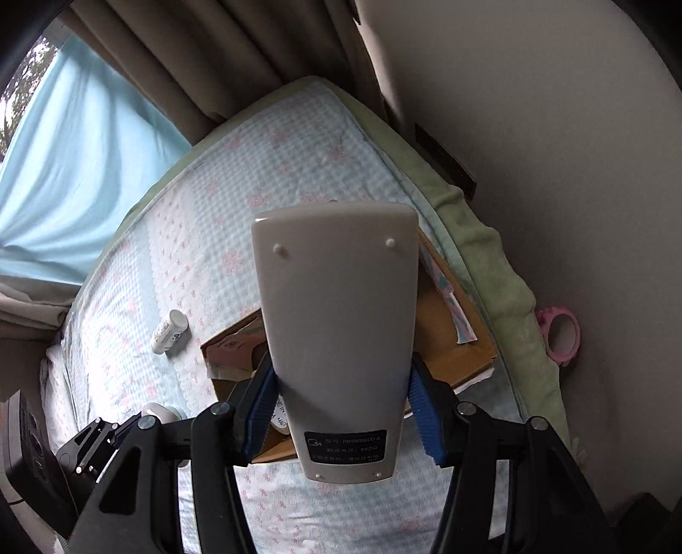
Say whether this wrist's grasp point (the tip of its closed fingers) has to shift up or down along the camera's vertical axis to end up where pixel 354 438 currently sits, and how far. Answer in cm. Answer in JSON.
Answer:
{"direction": "down", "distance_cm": 3.3}

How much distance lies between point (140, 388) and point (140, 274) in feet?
0.949

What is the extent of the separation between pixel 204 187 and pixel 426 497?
717 millimetres

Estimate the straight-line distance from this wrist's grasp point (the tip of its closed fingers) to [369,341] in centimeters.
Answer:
4.2

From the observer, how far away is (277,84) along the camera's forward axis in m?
0.543

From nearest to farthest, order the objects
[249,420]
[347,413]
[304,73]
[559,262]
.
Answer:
[249,420] < [347,413] < [559,262] < [304,73]

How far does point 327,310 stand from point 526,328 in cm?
33.9

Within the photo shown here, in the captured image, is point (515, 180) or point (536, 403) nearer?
point (536, 403)

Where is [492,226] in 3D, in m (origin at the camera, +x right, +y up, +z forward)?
(0.365, 0.155, 0.541)

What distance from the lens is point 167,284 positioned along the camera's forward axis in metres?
0.482

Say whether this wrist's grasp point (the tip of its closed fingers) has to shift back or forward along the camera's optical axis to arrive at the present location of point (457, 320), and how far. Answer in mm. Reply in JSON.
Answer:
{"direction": "forward", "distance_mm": 151}

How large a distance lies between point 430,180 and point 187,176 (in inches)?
21.83

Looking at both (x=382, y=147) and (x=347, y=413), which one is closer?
(x=347, y=413)

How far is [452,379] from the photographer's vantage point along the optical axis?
22.7 cm

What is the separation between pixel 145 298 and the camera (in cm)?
49.9

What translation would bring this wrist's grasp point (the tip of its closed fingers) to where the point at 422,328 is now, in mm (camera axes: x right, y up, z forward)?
(104, -13, 196)

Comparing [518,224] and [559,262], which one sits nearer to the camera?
[559,262]

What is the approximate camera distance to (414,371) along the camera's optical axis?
0.321 feet

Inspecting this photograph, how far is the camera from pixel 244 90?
51.9 centimetres

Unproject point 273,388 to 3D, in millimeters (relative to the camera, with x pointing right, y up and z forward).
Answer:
(-27, -39, 96)

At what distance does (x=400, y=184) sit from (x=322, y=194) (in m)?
0.129

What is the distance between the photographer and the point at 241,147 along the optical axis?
0.488 m

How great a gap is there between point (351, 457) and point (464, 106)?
552 mm

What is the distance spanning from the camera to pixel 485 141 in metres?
0.382

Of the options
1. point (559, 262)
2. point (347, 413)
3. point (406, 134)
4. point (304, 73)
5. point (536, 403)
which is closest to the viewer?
point (347, 413)

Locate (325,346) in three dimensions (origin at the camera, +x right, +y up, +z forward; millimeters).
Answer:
(-6, -20, 94)

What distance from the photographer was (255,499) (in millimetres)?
342
